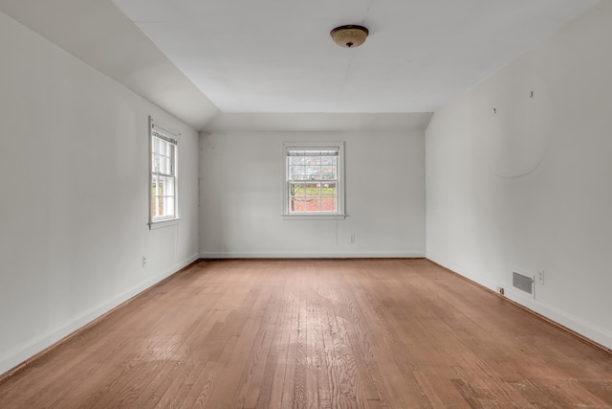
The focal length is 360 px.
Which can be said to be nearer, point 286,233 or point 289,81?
point 289,81

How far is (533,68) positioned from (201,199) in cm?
511

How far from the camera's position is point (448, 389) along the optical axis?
1.98 meters

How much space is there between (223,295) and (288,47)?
2.65 m

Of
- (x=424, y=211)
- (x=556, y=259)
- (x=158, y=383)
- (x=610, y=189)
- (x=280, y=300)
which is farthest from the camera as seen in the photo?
(x=424, y=211)

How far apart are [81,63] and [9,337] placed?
2157 mm

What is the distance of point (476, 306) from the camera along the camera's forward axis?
140 inches

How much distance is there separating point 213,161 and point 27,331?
4.27 meters

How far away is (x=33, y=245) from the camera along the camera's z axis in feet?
8.20

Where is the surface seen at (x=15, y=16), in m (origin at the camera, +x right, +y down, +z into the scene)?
(-1.85, -1.20, 2.30)

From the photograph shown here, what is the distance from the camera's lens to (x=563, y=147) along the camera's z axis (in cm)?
297

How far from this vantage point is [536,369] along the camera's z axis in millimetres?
2215

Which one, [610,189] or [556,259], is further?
[556,259]

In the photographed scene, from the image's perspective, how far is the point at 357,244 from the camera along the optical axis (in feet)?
21.1

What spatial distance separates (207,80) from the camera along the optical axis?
169 inches

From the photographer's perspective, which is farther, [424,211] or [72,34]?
[424,211]

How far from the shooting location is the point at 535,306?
130 inches

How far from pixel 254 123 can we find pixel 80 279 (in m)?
3.83

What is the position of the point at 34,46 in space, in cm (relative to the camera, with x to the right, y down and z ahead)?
(-189, -110, 251)

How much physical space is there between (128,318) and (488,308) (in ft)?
11.0

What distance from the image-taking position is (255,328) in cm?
296

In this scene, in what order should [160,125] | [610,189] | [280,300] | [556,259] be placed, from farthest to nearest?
[160,125] > [280,300] > [556,259] > [610,189]

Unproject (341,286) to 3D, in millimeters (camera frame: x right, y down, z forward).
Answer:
(434, 995, 4367)
